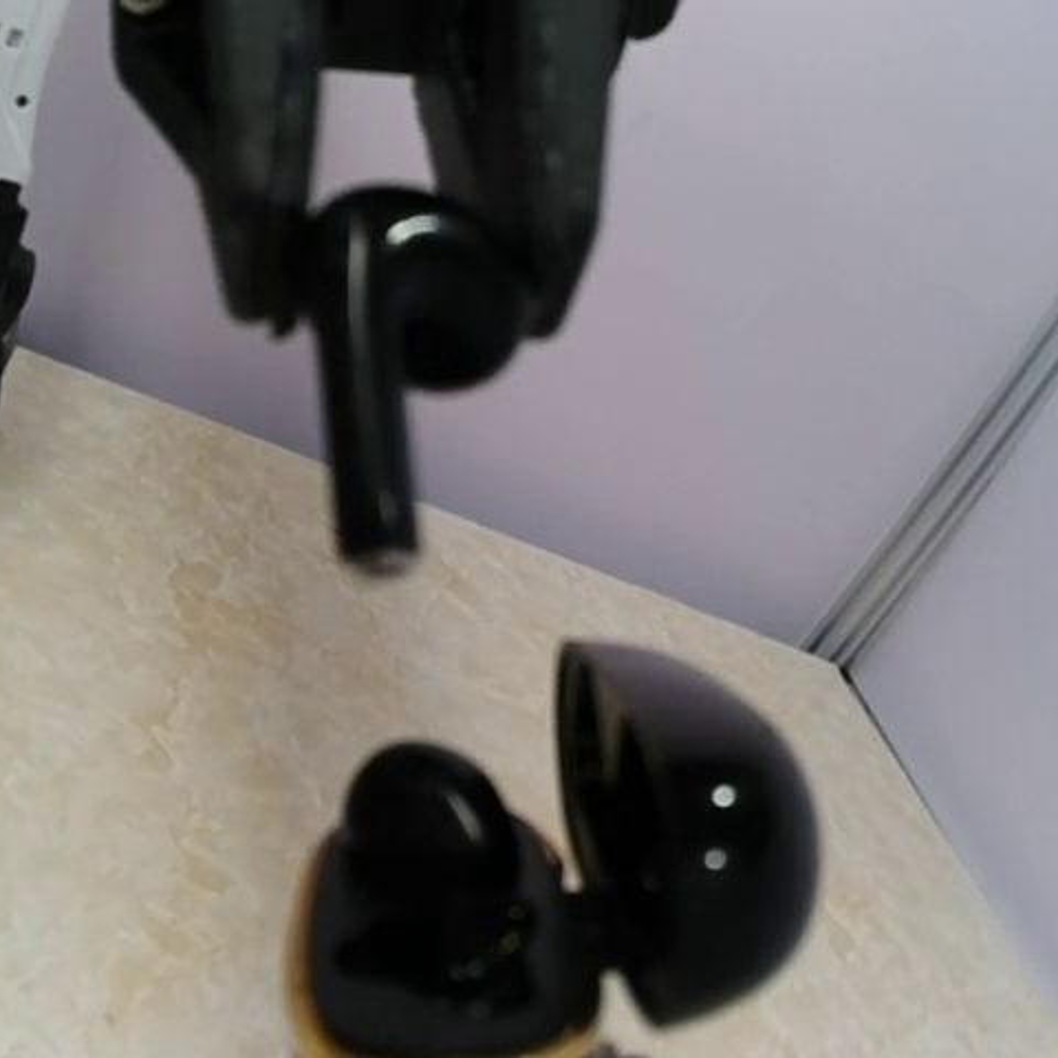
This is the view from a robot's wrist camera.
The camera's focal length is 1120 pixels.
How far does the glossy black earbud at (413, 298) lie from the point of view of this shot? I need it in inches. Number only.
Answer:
3.2
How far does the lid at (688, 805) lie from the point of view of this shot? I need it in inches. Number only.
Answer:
3.1
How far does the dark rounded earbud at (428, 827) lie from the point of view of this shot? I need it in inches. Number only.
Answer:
3.8
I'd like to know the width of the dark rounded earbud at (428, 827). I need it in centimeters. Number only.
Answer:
1.5
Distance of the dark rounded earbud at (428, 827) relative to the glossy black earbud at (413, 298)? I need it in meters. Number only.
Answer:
0.045
